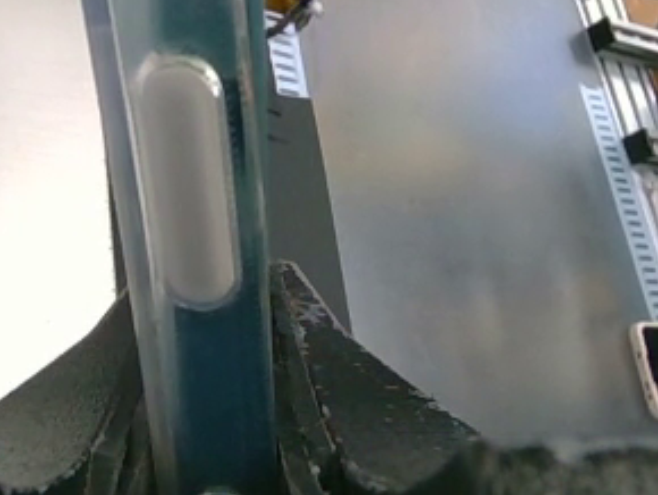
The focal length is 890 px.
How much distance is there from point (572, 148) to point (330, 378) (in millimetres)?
761

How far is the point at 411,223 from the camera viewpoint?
2.179ft

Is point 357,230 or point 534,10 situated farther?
point 534,10

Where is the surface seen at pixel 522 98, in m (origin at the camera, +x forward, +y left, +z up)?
(0.801, -0.170, 0.132)

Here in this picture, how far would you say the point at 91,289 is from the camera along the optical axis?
49.3cm

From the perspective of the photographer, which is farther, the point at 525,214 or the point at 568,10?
the point at 568,10

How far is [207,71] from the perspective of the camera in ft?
0.215

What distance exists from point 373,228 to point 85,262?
222mm

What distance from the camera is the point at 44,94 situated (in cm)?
51.3

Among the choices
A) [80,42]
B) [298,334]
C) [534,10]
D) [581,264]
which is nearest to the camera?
[298,334]

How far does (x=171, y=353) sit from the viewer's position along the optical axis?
0.251 feet

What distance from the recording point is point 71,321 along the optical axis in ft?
1.573

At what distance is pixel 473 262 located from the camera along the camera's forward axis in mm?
689

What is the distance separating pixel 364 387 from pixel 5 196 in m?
0.429

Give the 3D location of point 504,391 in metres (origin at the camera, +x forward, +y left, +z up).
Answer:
(0.660, -0.123, -0.101)

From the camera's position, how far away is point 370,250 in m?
0.629

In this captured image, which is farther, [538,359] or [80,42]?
[538,359]

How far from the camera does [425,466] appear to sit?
70mm

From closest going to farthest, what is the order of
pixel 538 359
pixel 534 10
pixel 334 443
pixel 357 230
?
pixel 334 443 → pixel 357 230 → pixel 538 359 → pixel 534 10

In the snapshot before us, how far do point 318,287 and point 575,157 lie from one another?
337 millimetres

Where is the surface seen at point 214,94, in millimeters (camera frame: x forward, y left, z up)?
(66, 9, 12)

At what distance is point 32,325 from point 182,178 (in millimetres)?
425
